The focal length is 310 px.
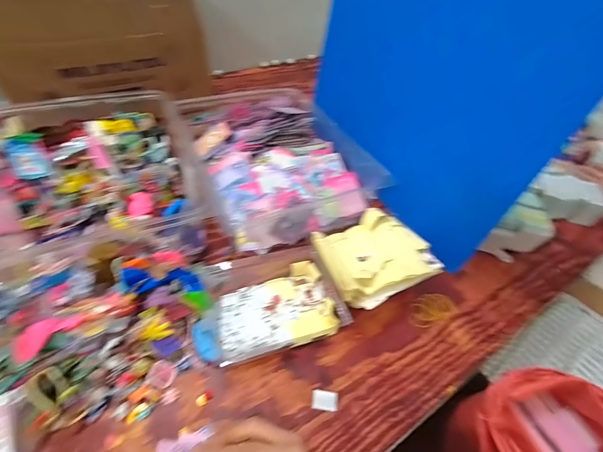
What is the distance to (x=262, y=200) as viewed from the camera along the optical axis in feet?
2.055

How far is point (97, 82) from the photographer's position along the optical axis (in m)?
0.781

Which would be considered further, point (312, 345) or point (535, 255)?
point (535, 255)

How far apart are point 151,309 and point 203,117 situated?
1.582ft

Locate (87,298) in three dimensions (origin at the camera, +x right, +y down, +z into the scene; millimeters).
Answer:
(-324, 110, 471)

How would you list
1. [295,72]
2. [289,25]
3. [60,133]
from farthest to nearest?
[295,72] > [289,25] > [60,133]

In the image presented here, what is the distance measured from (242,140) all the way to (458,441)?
26.32 inches

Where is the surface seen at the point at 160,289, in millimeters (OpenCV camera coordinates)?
(-213, 96, 469)

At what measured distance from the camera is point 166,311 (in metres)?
0.468

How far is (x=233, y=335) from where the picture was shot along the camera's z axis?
0.492 metres

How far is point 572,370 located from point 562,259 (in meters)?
0.242

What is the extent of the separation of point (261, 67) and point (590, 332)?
134.3 centimetres

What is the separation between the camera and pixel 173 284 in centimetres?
48.0

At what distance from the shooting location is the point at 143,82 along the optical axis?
0.836 metres

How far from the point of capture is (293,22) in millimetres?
1030

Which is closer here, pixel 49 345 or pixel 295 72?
pixel 49 345

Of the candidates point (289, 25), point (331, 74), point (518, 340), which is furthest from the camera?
point (289, 25)

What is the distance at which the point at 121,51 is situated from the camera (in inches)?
32.59

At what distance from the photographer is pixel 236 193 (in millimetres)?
625

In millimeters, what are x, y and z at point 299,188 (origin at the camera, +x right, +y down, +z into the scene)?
(-5, -77, 642)

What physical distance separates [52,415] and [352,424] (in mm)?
383

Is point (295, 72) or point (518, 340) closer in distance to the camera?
point (518, 340)

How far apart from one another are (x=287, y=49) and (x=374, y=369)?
1053 mm
